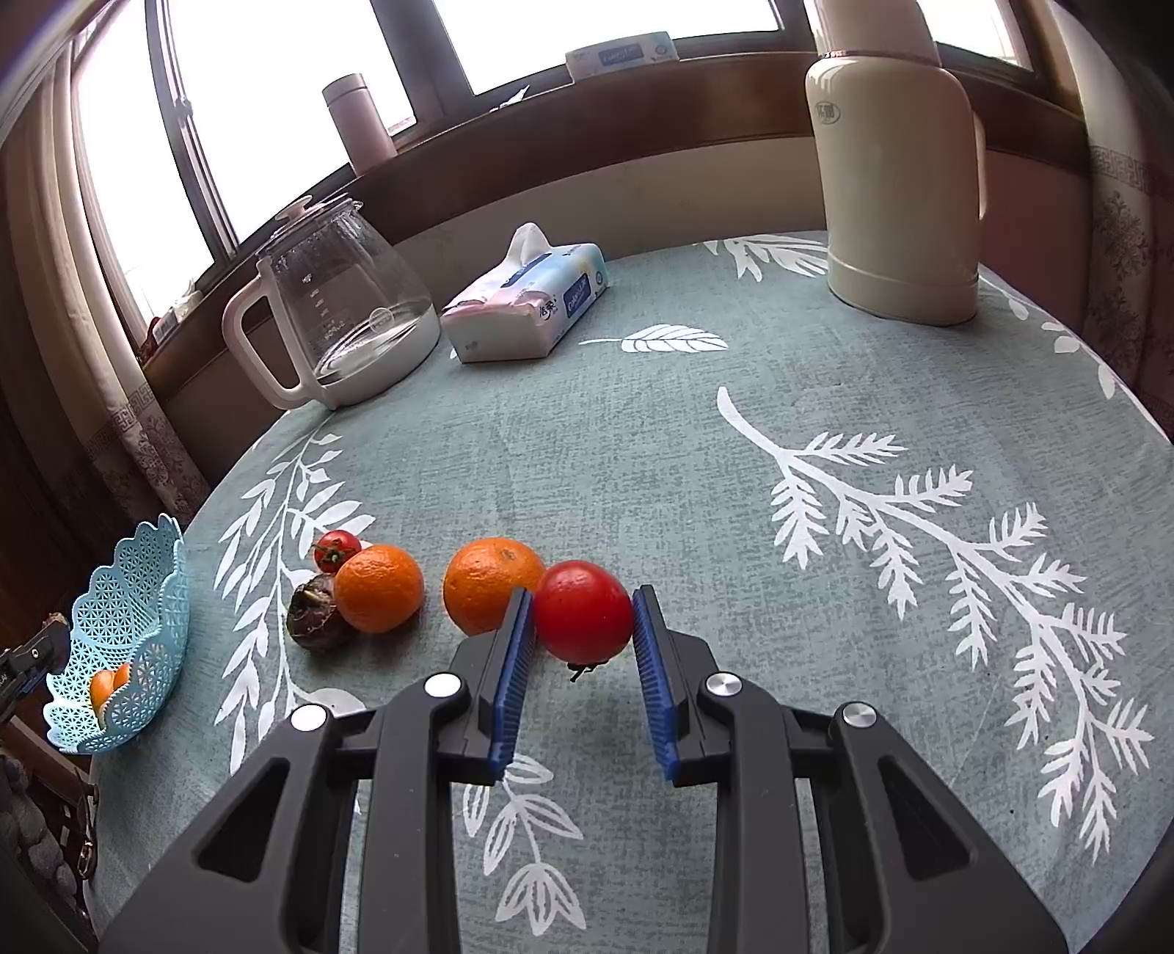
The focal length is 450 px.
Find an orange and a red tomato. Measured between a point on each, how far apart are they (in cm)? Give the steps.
Orange: pixel (483, 574), depth ≈ 14.4 cm
Red tomato: pixel (585, 621), depth ≈ 10.8 cm
Gap in the image plane ≈ 3.4 cm
Depth gap = 14.4 - 10.8 = 3.6 cm
Straight-line distance = √(gap in the image plane² + depth gap²) = √(3.4² + 3.6²) = 5.0 cm
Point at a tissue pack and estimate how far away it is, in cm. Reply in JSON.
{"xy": [515, 312], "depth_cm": 30.0}
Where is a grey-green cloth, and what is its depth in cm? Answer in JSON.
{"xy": [931, 525], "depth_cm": 13.1}
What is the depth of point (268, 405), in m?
0.687
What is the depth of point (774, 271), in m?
0.326
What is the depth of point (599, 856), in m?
0.095
